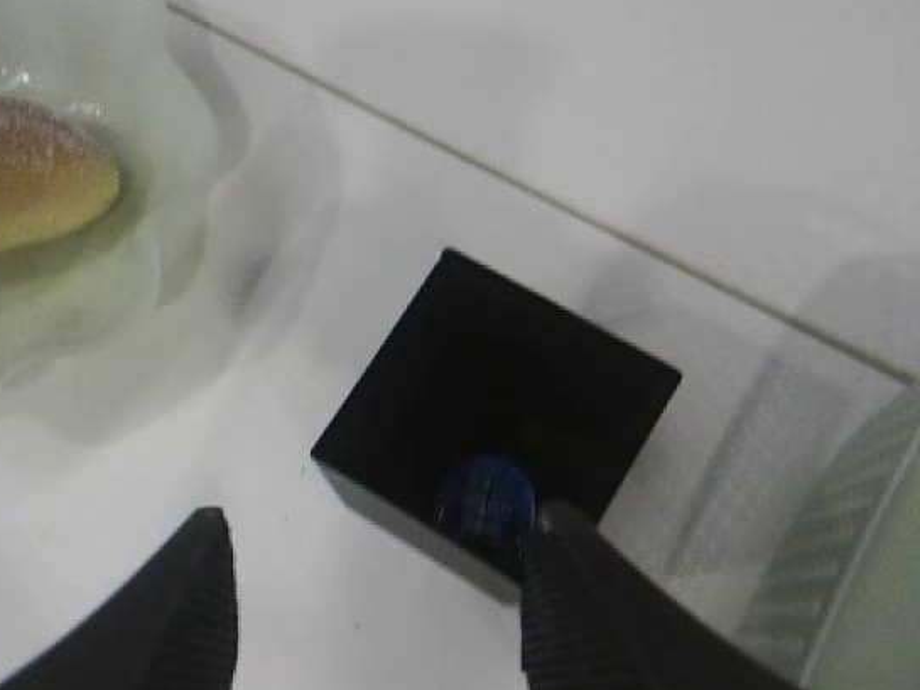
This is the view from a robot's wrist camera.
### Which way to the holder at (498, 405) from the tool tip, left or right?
That's right.

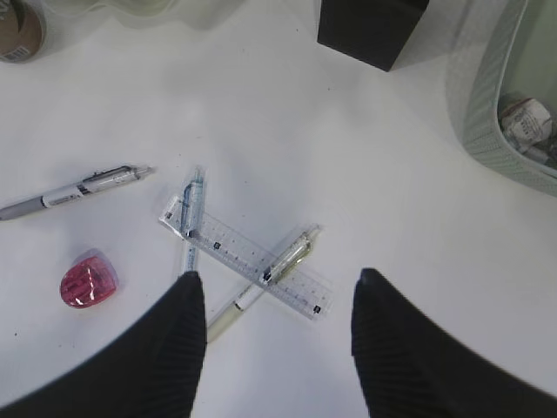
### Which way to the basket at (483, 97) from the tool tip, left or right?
That's right.

